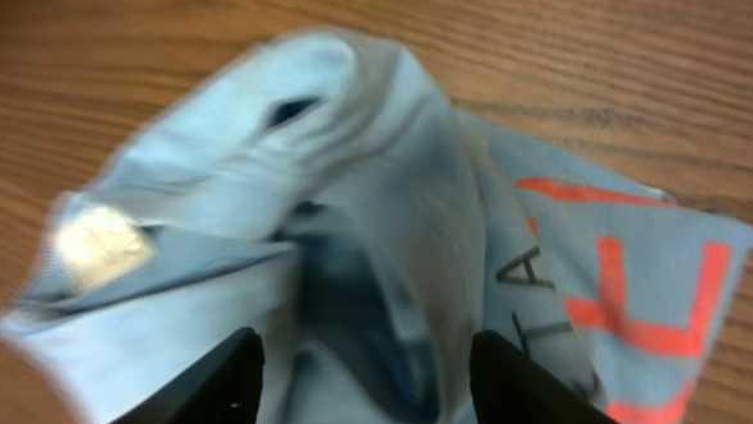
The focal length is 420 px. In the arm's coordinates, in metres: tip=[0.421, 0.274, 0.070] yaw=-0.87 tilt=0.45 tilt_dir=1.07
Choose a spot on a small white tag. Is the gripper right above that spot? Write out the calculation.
Small white tag: pixel (104, 247)
Going straight down, the gripper lands at: (397, 282)
Gap right in the picture ≈ -0.097 m
Gap up in the picture ≈ 0.017 m
Picture right, in the arm's axes = (cos(yaw), sin(yaw)) = (cos(-0.87), sin(-0.87)) = (0.645, -0.764)
Picture up, in the arm's axes = (-sin(yaw), cos(yaw)) = (0.764, 0.645)
Move = gap right × picture right + gap up × picture up = -0.097 × (0.645, -0.764) + 0.017 × (0.764, 0.645) = (-0.050, 0.085) m
New position = tip + move = (0.421, 0.274) + (-0.050, 0.085) = (0.371, 0.359) m
Distance to move = √((-0.050)² + 0.085²) = 0.099 m
Lined up (within 0.02 m)? 0.099 ≥ 0.02, so no
